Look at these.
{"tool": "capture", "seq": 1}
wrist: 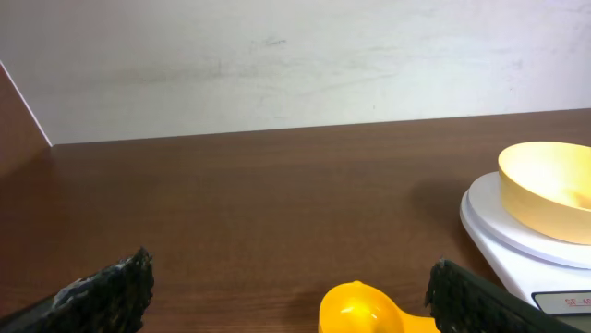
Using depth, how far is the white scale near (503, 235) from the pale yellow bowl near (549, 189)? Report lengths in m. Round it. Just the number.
0.09

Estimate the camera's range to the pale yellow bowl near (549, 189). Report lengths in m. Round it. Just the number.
0.32

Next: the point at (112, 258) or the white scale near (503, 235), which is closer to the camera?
white scale near (503, 235)

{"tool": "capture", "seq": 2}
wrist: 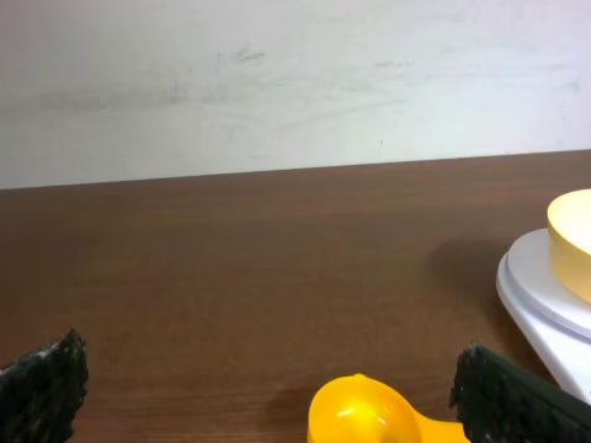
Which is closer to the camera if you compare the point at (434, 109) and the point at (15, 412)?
point at (15, 412)

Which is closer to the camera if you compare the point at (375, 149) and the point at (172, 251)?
point at (172, 251)

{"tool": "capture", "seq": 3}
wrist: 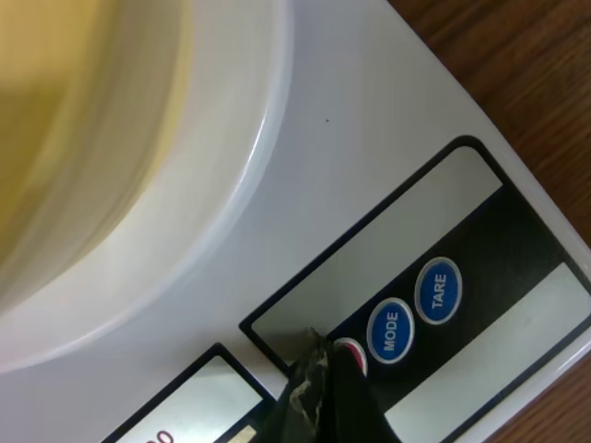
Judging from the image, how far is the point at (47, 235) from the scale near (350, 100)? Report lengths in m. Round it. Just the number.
0.07

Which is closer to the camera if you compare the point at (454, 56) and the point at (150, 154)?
point at (150, 154)

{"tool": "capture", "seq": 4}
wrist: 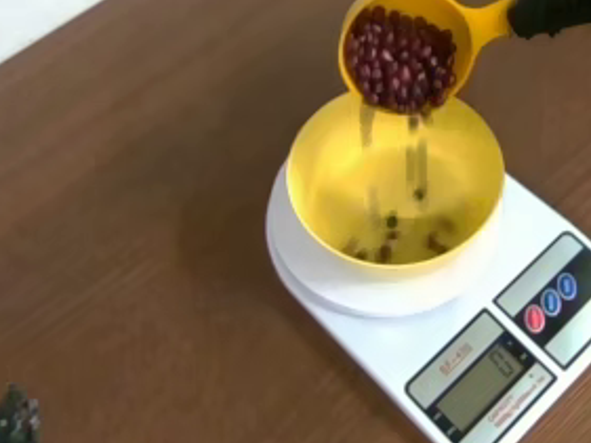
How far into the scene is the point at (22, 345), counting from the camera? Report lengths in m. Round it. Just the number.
0.45

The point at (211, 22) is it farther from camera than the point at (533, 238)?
Yes

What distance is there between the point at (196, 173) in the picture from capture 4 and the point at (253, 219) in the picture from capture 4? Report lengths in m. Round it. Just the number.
0.06

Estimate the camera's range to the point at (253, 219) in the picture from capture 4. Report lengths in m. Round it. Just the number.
0.47

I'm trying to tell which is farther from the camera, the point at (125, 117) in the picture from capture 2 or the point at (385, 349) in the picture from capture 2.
point at (125, 117) in the picture from capture 2

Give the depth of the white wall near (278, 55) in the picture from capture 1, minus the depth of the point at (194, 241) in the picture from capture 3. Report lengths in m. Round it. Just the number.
0.47

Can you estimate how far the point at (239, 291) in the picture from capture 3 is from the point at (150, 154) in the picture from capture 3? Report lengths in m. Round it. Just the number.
0.03

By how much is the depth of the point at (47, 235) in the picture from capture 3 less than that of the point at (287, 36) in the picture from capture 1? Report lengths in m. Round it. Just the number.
0.45

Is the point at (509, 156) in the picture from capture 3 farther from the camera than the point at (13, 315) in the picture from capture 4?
No

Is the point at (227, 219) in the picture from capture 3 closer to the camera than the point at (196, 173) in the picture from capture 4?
Yes

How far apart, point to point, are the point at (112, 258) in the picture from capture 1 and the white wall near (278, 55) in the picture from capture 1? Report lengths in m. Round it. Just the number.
0.42

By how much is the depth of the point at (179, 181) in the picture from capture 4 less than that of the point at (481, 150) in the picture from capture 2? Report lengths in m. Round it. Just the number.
0.12

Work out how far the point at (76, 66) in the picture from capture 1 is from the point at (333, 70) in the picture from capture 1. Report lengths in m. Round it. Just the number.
0.49

